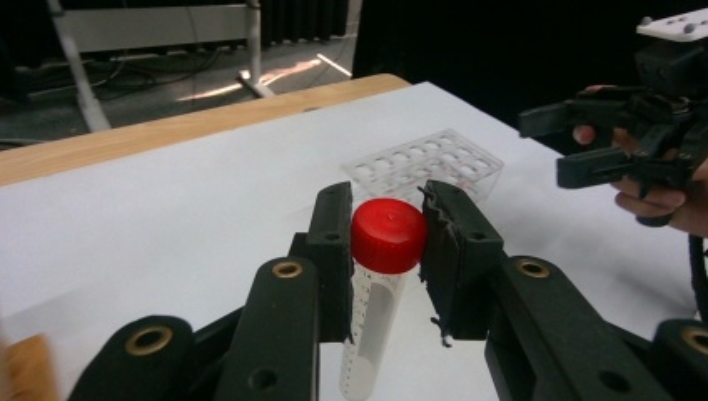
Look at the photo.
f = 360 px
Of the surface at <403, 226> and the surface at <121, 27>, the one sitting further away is the surface at <121, 27>.
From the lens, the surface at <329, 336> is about 3.2 in away.
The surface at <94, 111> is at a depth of 58.2 in.
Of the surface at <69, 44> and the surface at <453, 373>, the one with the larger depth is the surface at <69, 44>.
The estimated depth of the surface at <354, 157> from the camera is 18.5 in.
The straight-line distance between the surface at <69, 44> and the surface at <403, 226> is 68.5 in.
